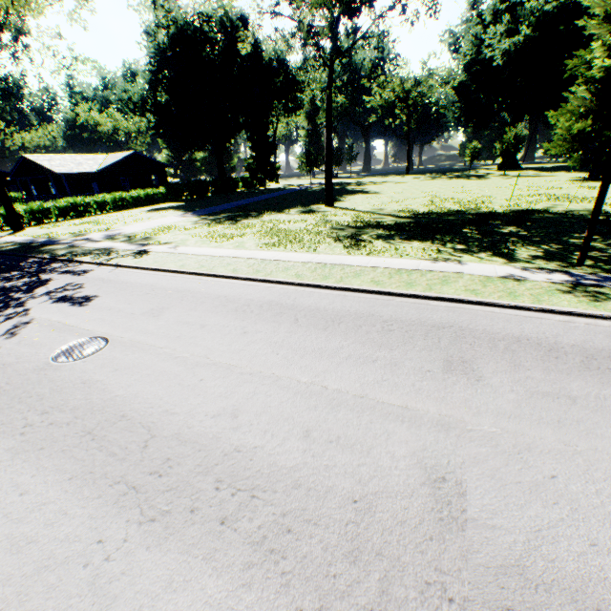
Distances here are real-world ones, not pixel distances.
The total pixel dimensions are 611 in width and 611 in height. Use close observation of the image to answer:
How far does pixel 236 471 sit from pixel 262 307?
5072 mm

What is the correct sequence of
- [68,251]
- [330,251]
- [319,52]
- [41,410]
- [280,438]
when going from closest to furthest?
[280,438] < [41,410] < [330,251] < [68,251] < [319,52]

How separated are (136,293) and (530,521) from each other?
11099mm

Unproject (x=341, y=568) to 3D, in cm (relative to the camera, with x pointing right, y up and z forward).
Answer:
(35, -257, 298)

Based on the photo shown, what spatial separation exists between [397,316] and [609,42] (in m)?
39.7

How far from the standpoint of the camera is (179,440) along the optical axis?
14.9 ft

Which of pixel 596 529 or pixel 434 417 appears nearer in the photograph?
pixel 596 529

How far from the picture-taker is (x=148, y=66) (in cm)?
3409

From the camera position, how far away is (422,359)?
5934 millimetres

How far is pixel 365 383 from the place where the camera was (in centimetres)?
541

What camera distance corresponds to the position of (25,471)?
13.9ft

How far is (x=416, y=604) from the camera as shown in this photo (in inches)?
106

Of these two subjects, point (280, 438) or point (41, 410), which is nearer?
point (280, 438)

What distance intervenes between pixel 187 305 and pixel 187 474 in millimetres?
5927

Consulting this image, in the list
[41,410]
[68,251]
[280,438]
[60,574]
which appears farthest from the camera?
[68,251]

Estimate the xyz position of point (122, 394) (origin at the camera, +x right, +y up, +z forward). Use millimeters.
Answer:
(-3338, -1630, 5578)

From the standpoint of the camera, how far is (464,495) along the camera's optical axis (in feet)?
11.6

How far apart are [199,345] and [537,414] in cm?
640

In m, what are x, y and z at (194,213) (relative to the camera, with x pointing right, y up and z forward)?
(-10.62, 8.80, 29.17)

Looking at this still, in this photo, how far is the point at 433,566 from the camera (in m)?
2.95

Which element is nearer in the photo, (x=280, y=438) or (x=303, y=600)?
(x=303, y=600)

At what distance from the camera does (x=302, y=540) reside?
10.6 ft

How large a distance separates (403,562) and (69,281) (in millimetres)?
14265
